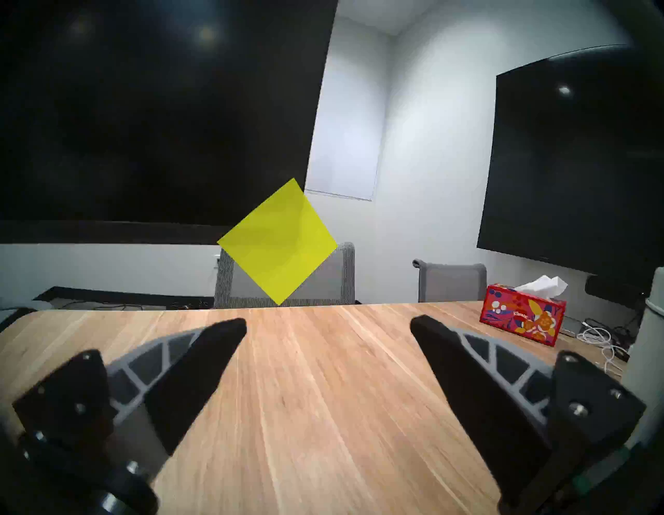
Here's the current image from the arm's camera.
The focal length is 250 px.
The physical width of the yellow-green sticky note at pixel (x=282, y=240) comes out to 0.076 m.
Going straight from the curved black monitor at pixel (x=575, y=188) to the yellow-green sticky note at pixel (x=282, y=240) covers 1.215 m.
